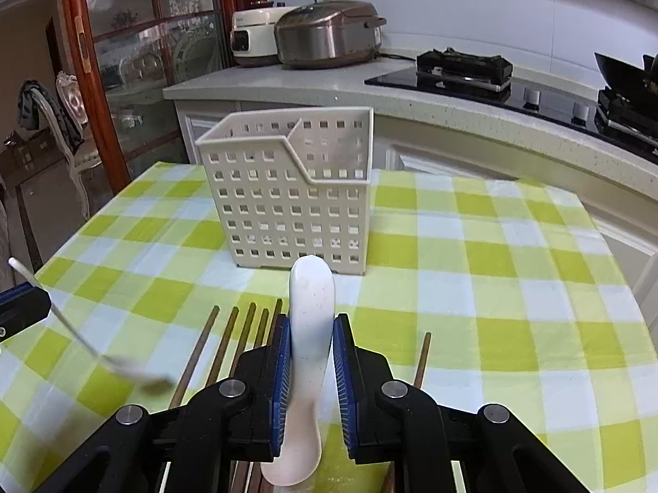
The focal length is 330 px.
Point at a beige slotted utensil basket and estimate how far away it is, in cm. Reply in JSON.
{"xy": [290, 191], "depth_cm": 28.1}
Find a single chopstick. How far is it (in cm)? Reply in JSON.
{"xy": [423, 363], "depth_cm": 24.2}
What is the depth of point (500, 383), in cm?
21.5
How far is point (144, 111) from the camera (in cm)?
113.0
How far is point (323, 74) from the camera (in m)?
0.776
